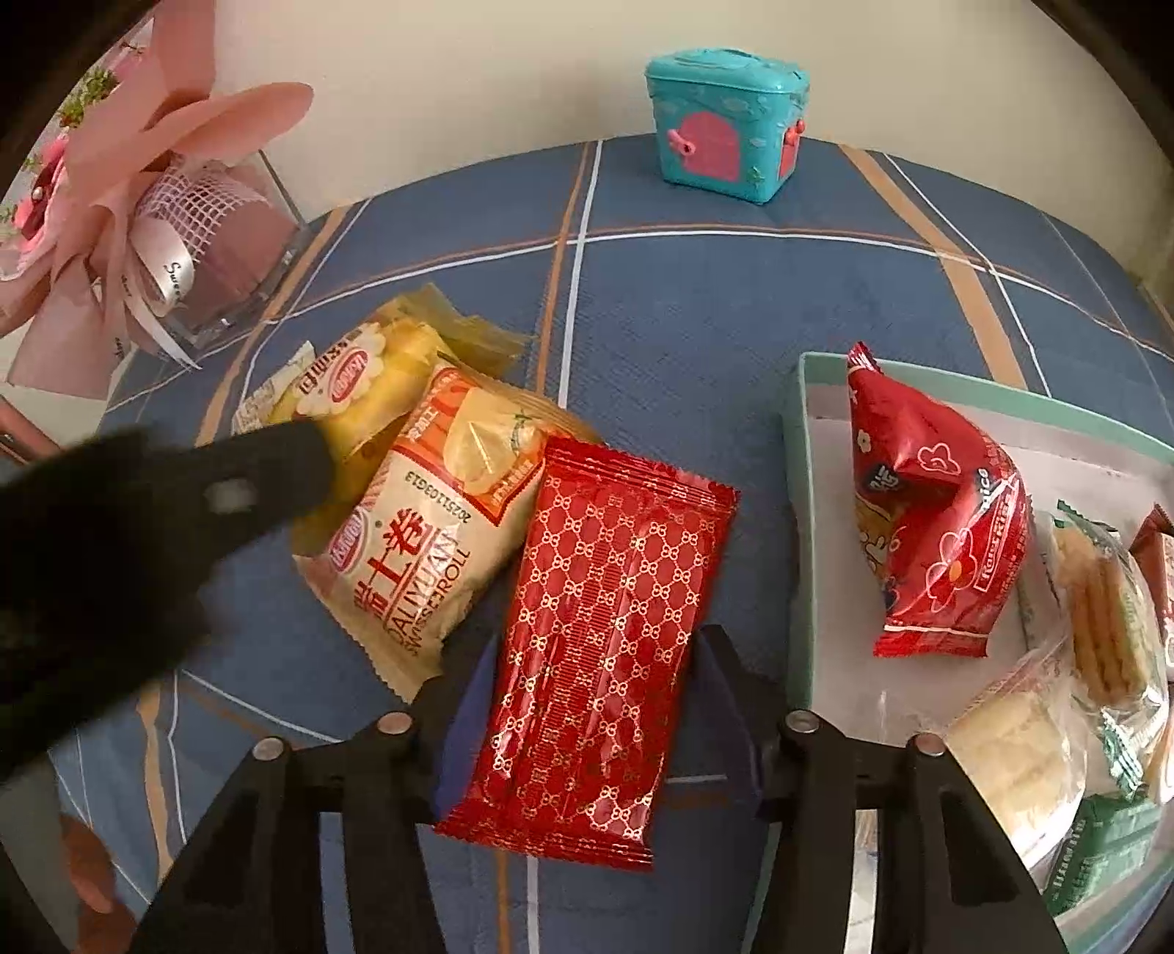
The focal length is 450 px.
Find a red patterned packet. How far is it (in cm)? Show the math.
Position in the image: (594, 646)
Endpoints: (504, 635), (680, 685)
Span in the image = √((680 - 504)² + (685 - 635)²) = 183 px
Physical span ≈ 4.7 cm
Depth = focal length · physical span / span in the image = 450 · 4.7 / 183 = 11.6 cm
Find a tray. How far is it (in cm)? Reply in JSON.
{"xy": [797, 470], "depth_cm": 11.7}
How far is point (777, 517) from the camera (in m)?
0.13
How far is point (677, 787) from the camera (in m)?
0.11
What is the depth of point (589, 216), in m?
0.20
